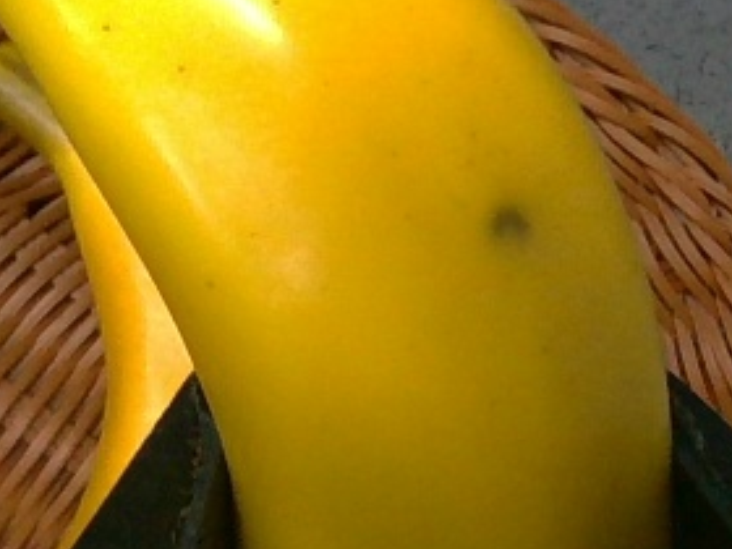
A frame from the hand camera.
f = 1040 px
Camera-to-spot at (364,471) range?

About 0.073 m

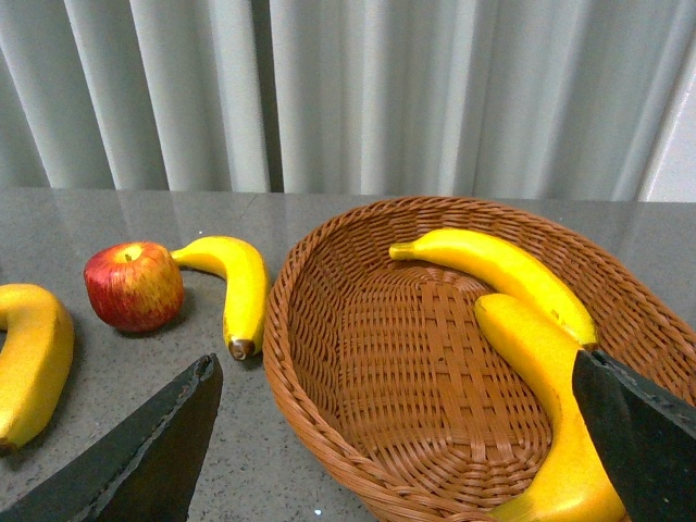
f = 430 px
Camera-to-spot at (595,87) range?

About 0.585 m

